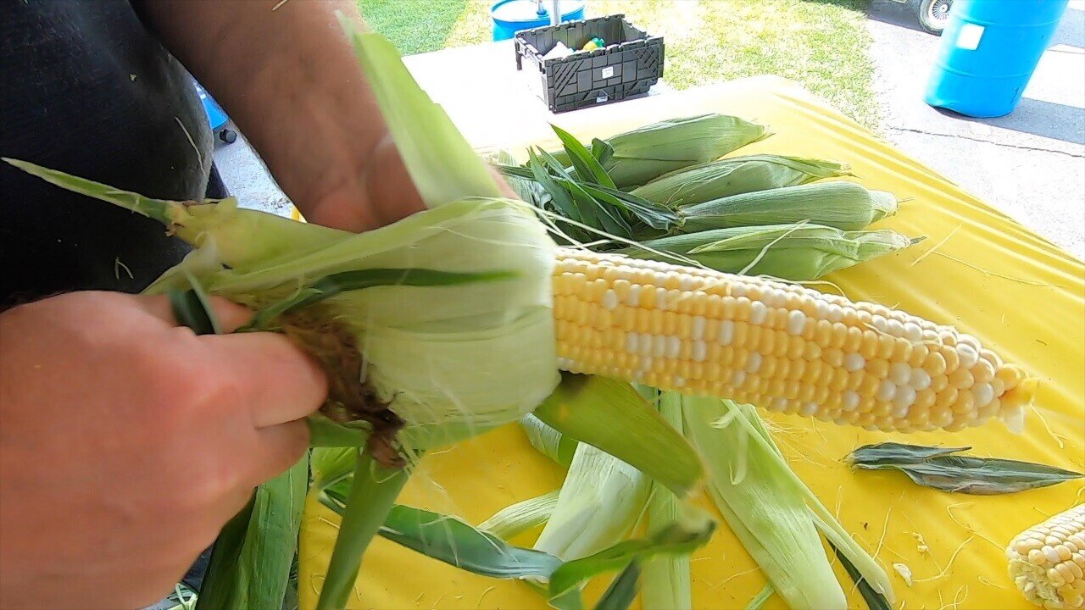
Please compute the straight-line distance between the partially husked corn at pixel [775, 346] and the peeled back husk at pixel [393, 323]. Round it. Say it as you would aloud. fourteen centimetres
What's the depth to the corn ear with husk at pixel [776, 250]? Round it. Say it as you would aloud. forty-six centimetres
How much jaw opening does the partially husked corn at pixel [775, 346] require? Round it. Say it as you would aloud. five centimetres
